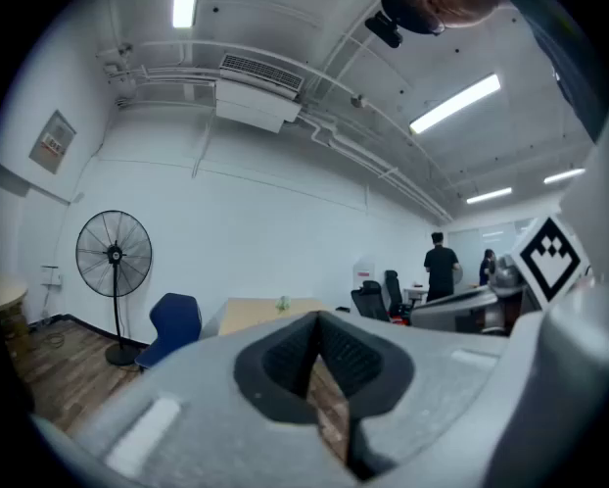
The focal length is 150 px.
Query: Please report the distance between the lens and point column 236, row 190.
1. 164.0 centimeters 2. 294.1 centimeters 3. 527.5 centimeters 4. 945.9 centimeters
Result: 1
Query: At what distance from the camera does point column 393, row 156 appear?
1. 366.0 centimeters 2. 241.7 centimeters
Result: 2
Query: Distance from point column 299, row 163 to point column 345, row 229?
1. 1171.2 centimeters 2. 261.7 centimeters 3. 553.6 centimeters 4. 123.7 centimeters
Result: 4
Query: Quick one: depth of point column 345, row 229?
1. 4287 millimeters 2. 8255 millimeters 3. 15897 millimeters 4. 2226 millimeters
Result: 4
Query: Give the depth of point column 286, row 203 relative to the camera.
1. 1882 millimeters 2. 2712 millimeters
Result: 1
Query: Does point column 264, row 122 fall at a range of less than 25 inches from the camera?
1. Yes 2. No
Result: 2
